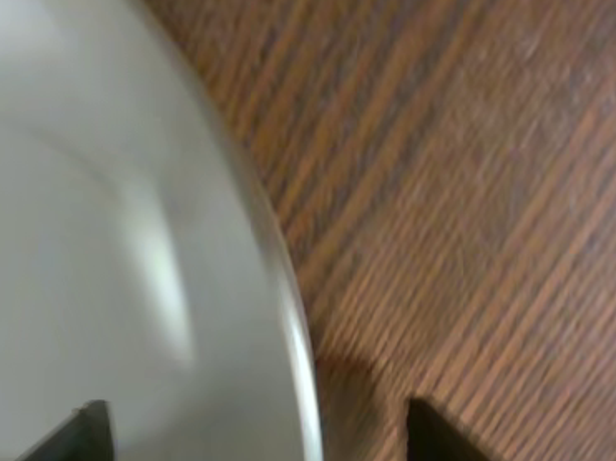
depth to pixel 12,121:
4.4 inches
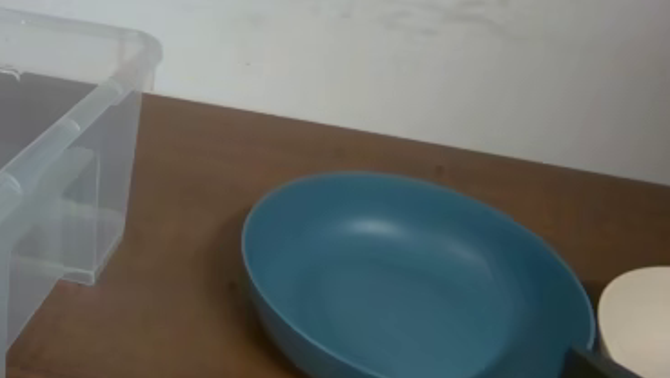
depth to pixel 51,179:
9.5 inches
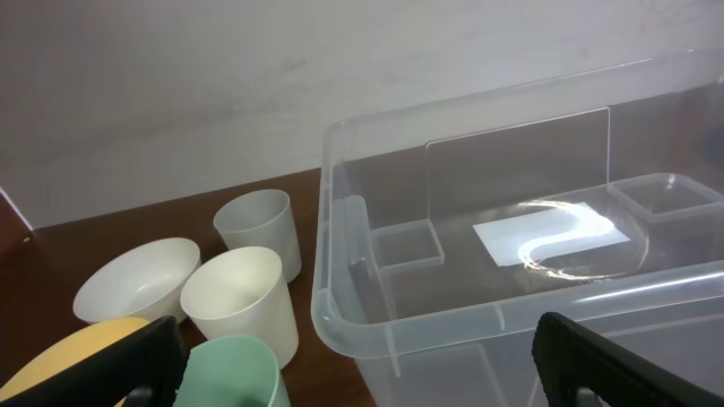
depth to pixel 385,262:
14.7 inches
